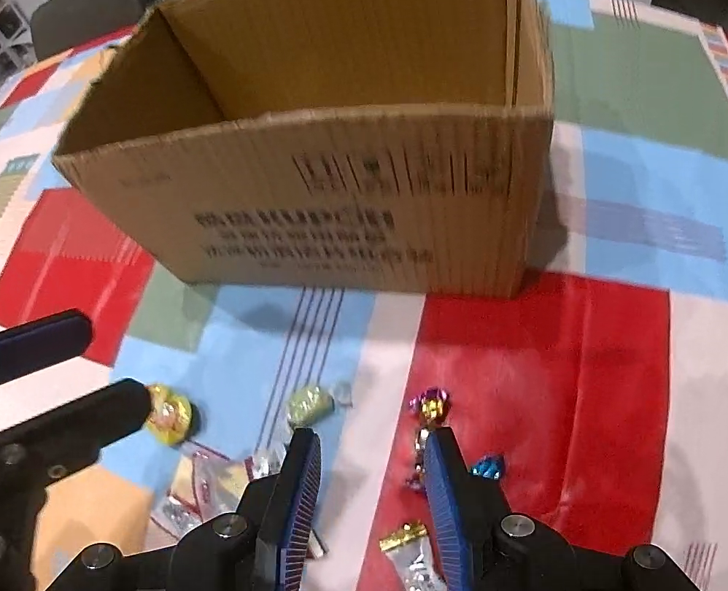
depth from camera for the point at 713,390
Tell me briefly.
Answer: From where the picture was taken, the point at 713,390 is about 0.208 meters away.
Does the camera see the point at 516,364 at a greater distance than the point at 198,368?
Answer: no
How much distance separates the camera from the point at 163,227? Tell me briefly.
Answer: The point at 163,227 is at a depth of 0.232 meters.
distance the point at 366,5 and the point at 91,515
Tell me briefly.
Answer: The 3D distance between the point at 366,5 and the point at 91,515 comes to 0.387 meters.
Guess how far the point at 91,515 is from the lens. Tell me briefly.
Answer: From where the picture was taken, the point at 91,515 is about 0.251 meters away.
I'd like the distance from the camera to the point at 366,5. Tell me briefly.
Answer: The distance from the camera to the point at 366,5 is 0.233 meters.
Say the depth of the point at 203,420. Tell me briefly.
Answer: Relative to the camera, the point at 203,420 sits at a depth of 0.267 meters.
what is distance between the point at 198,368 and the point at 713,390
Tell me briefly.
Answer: The distance separating the point at 198,368 and the point at 713,390 is roughly 0.331 meters.
